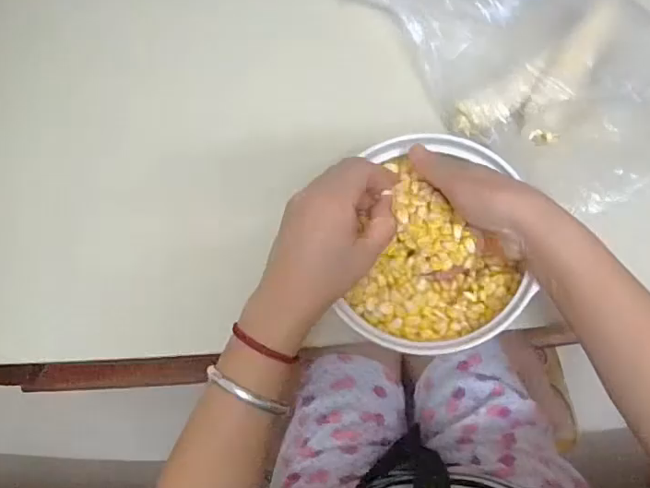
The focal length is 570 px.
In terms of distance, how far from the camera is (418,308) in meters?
0.426

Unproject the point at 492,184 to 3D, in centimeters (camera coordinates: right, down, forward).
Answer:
(11.7, -4.3, 38.7)

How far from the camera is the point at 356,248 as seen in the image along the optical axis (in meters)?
0.375

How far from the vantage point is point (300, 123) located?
58.6cm

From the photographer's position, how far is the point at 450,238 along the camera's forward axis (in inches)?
16.68

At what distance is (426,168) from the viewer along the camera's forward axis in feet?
1.342

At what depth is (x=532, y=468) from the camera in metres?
0.470

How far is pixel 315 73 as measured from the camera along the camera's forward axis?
59.4 cm

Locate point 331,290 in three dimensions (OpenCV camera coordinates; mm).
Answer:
(4, 31, 373)

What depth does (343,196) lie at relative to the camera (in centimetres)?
36.9

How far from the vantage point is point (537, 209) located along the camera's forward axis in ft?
1.207
